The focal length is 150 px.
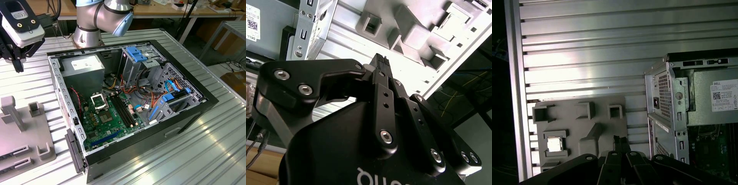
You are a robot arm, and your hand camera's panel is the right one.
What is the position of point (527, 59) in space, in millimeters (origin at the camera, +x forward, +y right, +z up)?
(375, -215, 90)

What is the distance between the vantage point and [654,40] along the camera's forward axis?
367 mm

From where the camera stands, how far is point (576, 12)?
1.212ft

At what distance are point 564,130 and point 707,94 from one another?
30.0cm

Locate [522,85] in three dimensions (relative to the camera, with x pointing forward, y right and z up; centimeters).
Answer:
(37.5, -22.7, 2.3)

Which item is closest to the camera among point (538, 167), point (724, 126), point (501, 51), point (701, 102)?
point (701, 102)

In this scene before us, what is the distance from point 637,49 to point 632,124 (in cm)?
18.1

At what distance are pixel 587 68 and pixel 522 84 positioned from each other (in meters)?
0.167

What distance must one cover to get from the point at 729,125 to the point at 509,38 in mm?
569

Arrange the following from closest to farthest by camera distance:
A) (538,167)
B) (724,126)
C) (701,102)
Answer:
(701,102) < (724,126) < (538,167)

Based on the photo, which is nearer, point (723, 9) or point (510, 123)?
point (723, 9)

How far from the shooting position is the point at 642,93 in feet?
1.217

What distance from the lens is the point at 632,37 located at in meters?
0.368

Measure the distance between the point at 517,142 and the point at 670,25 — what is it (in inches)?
18.59

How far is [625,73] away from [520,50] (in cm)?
26.5

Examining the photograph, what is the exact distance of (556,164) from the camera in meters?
0.354

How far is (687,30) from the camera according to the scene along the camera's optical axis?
1.193ft

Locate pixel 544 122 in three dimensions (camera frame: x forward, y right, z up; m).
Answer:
(0.332, -0.154, -0.059)

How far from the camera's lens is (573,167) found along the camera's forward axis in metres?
0.095

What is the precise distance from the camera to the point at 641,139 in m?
0.371

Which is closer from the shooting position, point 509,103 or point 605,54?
point 605,54

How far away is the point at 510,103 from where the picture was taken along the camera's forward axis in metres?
1.215

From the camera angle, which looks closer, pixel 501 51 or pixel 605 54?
pixel 605 54
